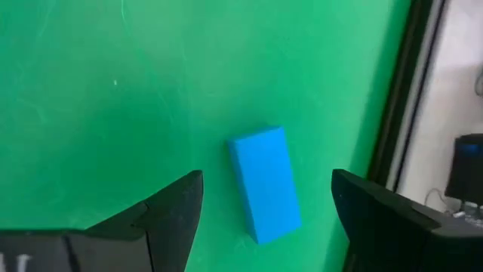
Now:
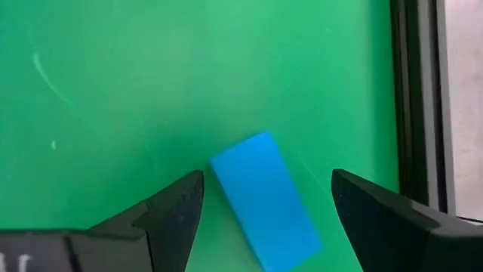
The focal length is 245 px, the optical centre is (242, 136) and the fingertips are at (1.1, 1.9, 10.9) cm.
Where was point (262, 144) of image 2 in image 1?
[275, 137]
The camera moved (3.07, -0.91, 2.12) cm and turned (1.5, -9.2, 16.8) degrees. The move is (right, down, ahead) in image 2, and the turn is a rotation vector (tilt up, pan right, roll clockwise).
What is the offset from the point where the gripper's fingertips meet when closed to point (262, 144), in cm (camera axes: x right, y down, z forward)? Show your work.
In image 1: (275, 137)
Lens distortion: small
Without the rotation = (275, 137) rotated by (-1.5, 9.2, -16.8) degrees = (315, 128)
Shift in x = 315 - 262 = 53 px
Pixels from centre = 315 - 242 = 73 px
Depth = (focal length · move right - pixels from centre · move ahead) / shift = (245 · 3.07 - 73 · 2.12) / 53 = (752.15 - 154.76) / 53 = 597.39 / 53 = 11.3 cm
Right of the camera = (x - centre x) · depth / focal length = (262 - 242) · 11.3 / 245 = 0.9 cm
Down from the camera = (y - centre y) · depth / focal length = (144 - 136) · 11.3 / 245 = 0.4 cm
From the fingertips = (right, down, depth) - fingertips = (0.9, 0.4, 11.3) - (1.1, 1.9, 10.9) = (-0.2, -1.5, 0.4) cm
Would the fingertips close on that exact spot? maybe
